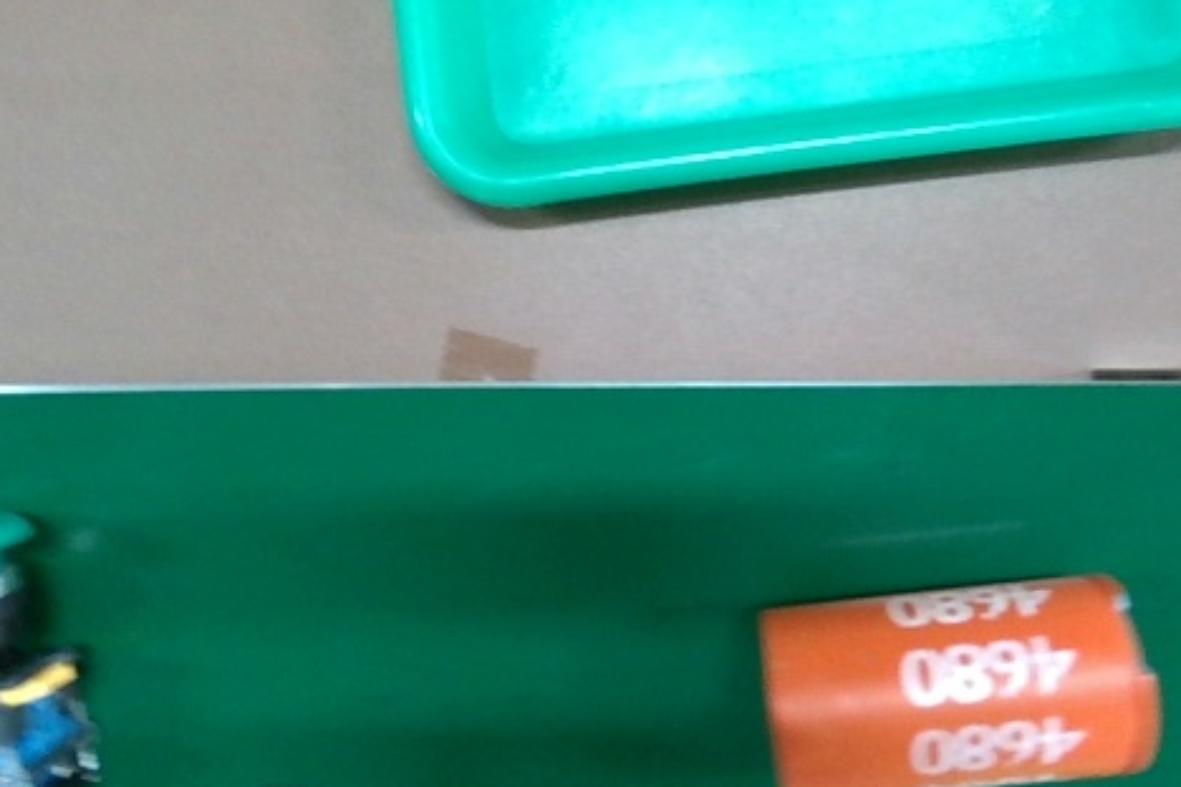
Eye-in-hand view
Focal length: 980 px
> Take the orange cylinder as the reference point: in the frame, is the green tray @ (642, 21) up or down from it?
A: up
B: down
A
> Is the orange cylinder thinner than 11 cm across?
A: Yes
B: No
A
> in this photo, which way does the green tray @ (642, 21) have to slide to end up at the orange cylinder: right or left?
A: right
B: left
A
